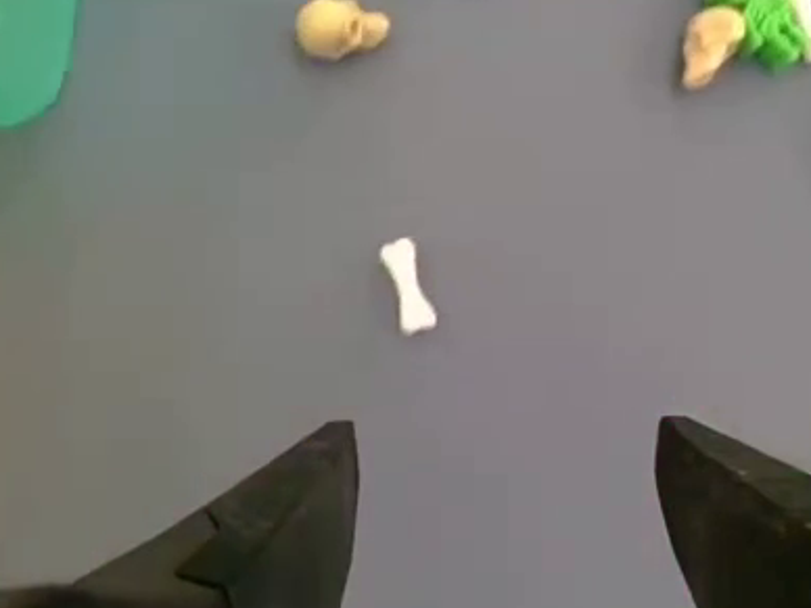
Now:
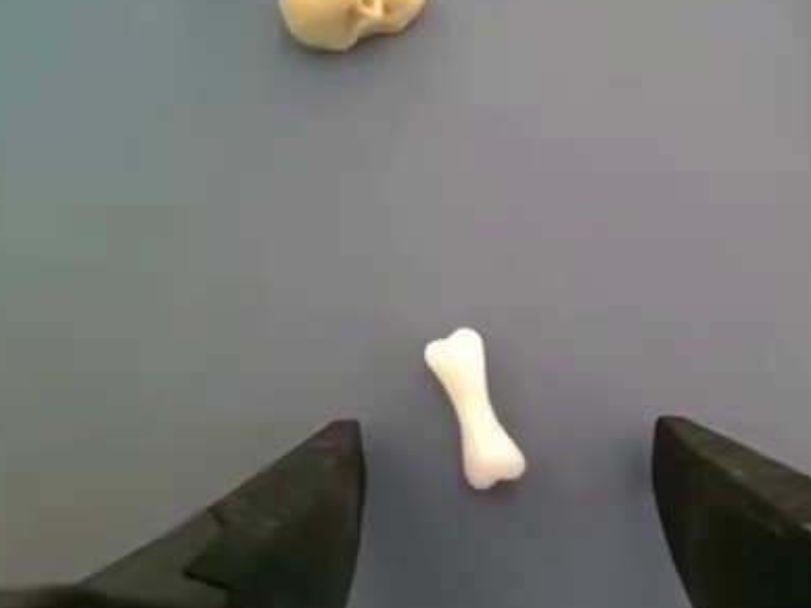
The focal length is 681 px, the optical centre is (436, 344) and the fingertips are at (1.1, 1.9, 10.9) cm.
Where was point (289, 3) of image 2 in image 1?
[302, 27]
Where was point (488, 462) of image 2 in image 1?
[415, 319]
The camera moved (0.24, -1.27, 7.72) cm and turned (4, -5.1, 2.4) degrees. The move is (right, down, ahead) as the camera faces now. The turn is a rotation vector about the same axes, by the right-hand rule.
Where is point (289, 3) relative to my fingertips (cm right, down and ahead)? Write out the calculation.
In image 1: (302, 27)
Lens distortion: small
Corrected for the turn = (302, 27) rotated by (-4, 5.1, -2.4) degrees = (355, 91)
Shift in y = 91 - 3 = 88 px
Pixels from centre = 91 - 344 = -253 px
Depth = (focal length · move down - pixels from centre · move ahead) / shift = (681 · (-1.27) - (-253) · 7.72) / 88 = (-864.87 - (-1953.16)) / 88 = 1088.29 / 88 = 12.4 cm
Right of the camera = (x - centre x) · depth / focal length = (289 - 436) · 12.4 / 681 = -2.7 cm
Down from the camera = (y - centre y) · depth / focal length = (3 - 344) · 12.4 / 681 = -6.2 cm
From the fingertips = (right, down, depth) - fingertips = (-2.7, -6.2, 12.4) - (1.1, 1.9, 10.9) = (-3.8, -8.1, 1.5) cm
Would closing now pinch that exact spot? no
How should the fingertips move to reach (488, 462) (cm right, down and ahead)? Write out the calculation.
In image 1: (415, 319)
Lens distortion: small
Corrected for the turn = (415, 319) rotated by (-4, 5.1, -2.4) degrees = (476, 366)
Shift in y = 366 - 462 = -96 px
Pixels from centre = 366 - 344 = 22 px
Depth = (focal length · move down - pixels from centre · move ahead) / shift = (681 · (-1.27) - 22 · 7.72) / (-96) = (-864.87 - 169.84) / (-96) = -1034.71 / (-96) = 10.8 cm
Right of the camera = (x - centre x) · depth / focal length = (488 - 436) · 10.8 / 681 = 0.8 cm
Down from the camera = (y - centre y) · depth / focal length = (462 - 344) · 10.8 / 681 = 1.9 cm
From the fingertips = (right, down, depth) - fingertips = (0.8, 1.9, 10.8) - (1.1, 1.9, 10.9) = (-0.3, 0.0, -0.1) cm
Would closing now pinch that exact spot? yes
